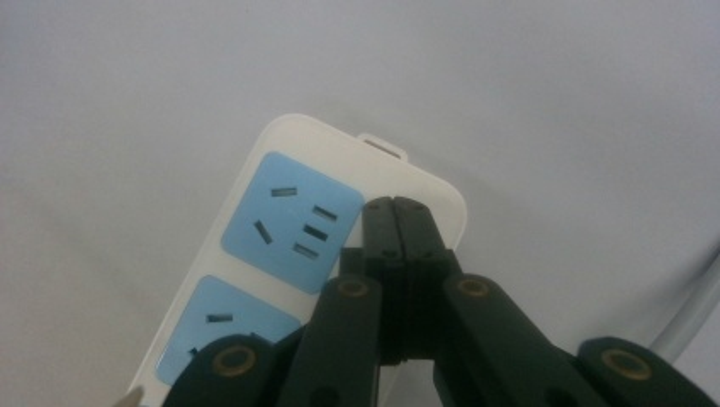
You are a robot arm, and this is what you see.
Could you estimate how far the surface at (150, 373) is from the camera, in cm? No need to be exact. 11cm.
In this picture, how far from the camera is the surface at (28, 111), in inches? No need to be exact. 6in.
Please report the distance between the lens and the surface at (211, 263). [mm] 112mm.
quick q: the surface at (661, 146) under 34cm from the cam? Yes.
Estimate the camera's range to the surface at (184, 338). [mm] 109mm.
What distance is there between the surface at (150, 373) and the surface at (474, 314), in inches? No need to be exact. 4in.
